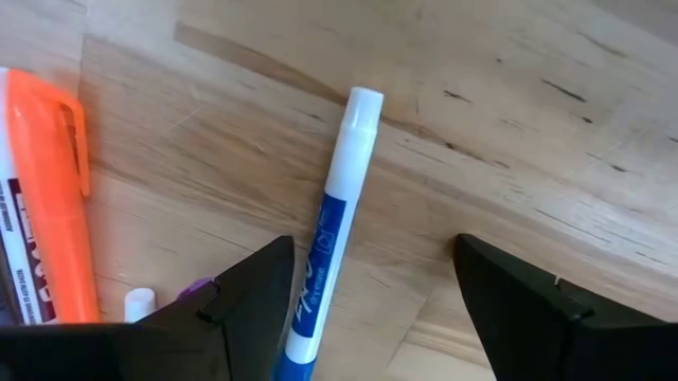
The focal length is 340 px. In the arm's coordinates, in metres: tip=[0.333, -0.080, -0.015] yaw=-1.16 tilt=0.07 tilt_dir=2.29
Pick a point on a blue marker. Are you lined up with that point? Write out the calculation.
Blue marker: pixel (325, 238)
Going straight down, the gripper lands at: (377, 249)
Error right in the picture ≈ -0.015 m
Error up in the picture ≈ 0.012 m
Picture right, in the arm's axes = (cos(yaw), sin(yaw)) = (cos(-1.16), sin(-1.16)) = (0.399, -0.917)
Picture up, in the arm's axes = (-sin(yaw), cos(yaw)) = (0.917, 0.399)
Move = error right * picture right + error up * picture up = -0.015 * (0.399, -0.917) + 0.012 * (0.917, 0.399) = (0.005, 0.019) m
Target = tip + move = (0.333, -0.080) + (0.005, 0.019) = (0.338, -0.061) m
Distance to move = sqrt(0.005^2 + 0.019^2) = 0.01965 m
Lined up (within 0.02 m)? 0.01965 < 0.02, so yes
